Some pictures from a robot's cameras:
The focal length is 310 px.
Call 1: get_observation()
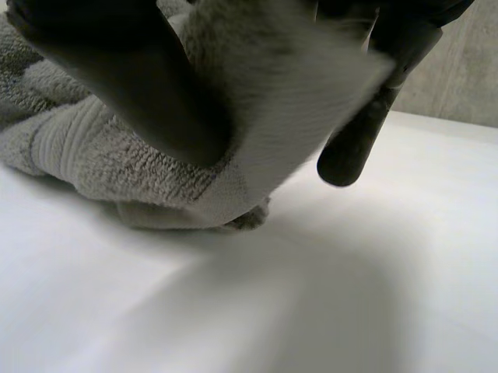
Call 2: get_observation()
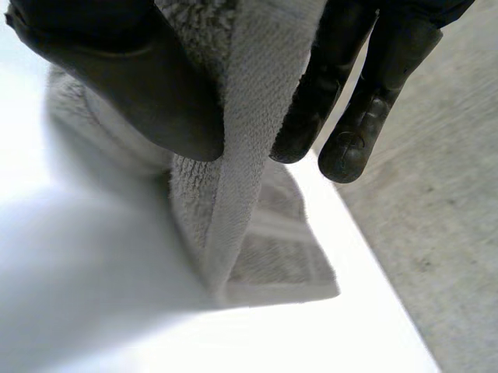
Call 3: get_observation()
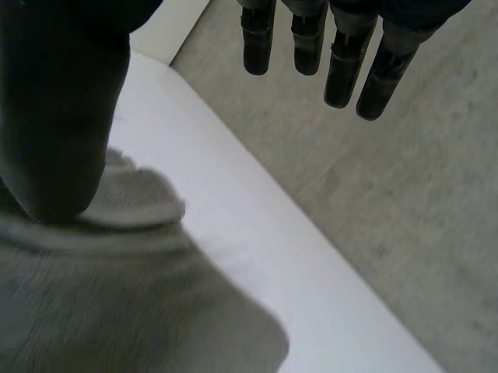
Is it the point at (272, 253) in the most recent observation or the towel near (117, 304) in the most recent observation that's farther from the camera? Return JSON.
{"answer": "point at (272, 253) in the most recent observation"}

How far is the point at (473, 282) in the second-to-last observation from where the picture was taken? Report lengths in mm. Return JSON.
{"answer_mm": 507}

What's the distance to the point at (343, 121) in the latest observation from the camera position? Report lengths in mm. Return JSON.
{"answer_mm": 680}

